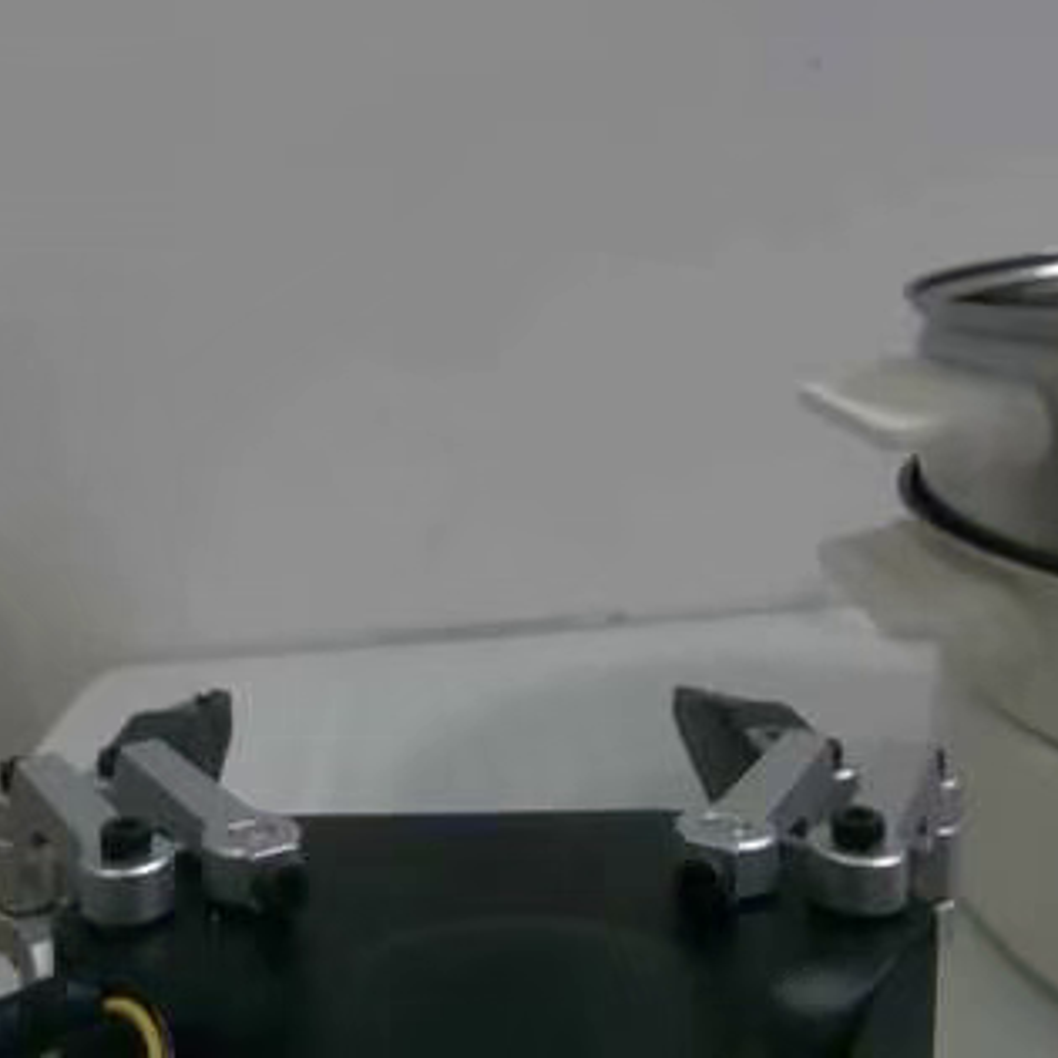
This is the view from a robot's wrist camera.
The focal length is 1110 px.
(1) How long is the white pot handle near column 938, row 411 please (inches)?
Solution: 3.1in
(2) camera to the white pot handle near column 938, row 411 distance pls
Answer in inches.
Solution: 12.3in
